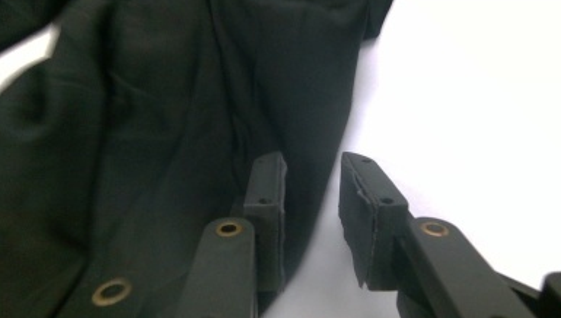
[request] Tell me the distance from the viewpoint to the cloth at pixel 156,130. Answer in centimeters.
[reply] 14.4 cm
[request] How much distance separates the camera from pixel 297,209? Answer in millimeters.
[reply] 114 mm
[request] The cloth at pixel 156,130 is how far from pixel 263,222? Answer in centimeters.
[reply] 9.3 cm
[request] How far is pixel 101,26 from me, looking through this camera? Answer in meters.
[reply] 0.172 m
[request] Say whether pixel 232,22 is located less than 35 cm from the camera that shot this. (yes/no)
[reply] yes
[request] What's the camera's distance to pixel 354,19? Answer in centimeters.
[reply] 16.0 cm
